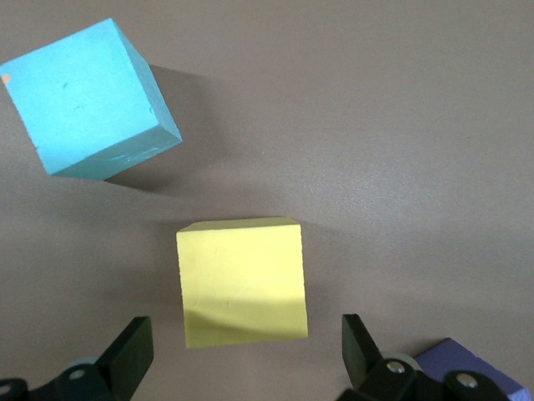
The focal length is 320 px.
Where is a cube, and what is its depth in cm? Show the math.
Position in the image: (84, 92)
Endpoints: (59, 40), (122, 170)
Apparent span = sqrt((122 - 59)^2 + (170 - 40)^2) = 144 px
Actual span ≈ 7.7 cm
Depth = focal length * actual span / apparent span = 320 * 7.7 / 144 = 17.1 cm
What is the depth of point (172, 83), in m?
0.22
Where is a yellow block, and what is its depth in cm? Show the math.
Position in the image: (242, 275)
Endpoints: (181, 286), (303, 275)
Apparent span = sqrt((303 - 181)^2 + (286 - 275)^2) = 122 px
Actual span ≈ 6.2 cm
Depth = focal length * actual span / apparent span = 320 * 6.2 / 122 = 16.3 cm
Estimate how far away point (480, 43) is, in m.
0.23
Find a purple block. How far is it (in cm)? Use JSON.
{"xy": [447, 357], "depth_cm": 21.7}
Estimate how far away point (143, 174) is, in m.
0.22
